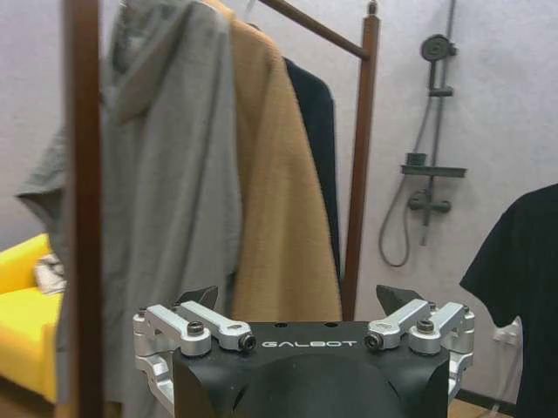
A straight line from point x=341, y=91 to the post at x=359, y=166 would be 98.9 cm long.
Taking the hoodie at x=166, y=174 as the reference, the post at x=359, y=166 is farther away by 56.4 cm.
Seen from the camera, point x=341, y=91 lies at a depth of 183.2 cm.
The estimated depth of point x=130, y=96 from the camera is 42.7 cm.
